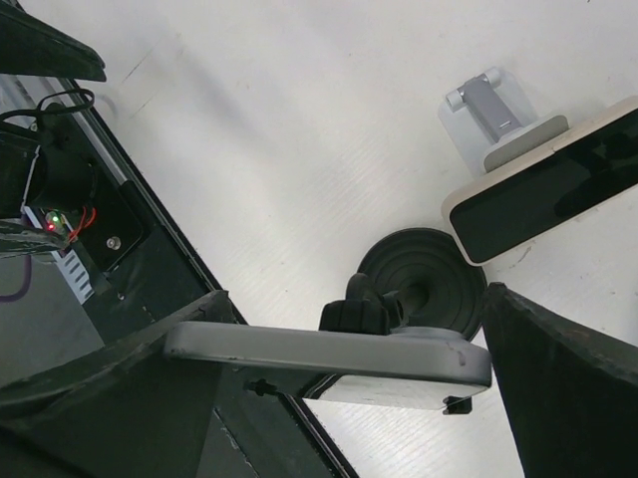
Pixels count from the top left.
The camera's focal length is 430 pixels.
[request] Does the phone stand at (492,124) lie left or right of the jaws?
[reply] right
